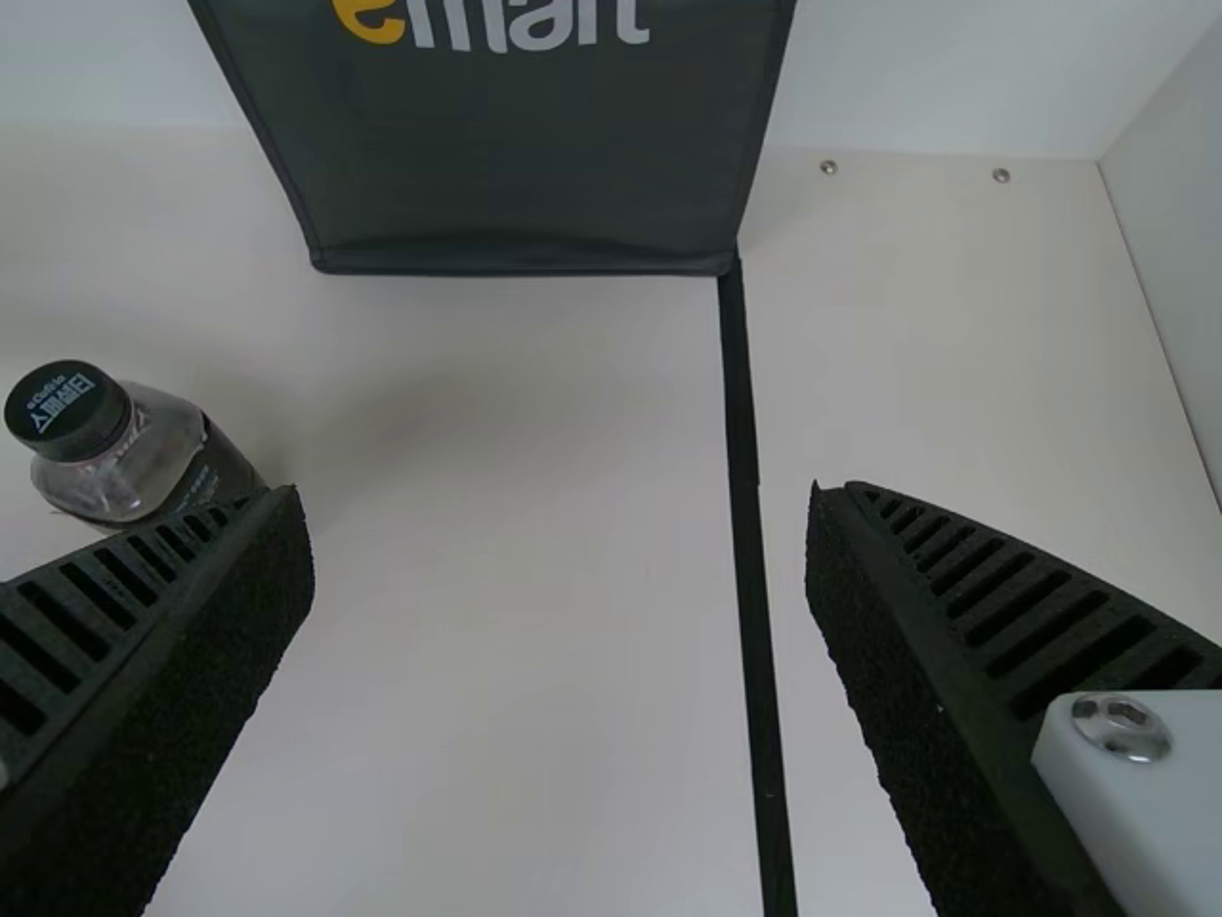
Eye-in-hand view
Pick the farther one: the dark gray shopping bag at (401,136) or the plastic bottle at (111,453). dark gray shopping bag
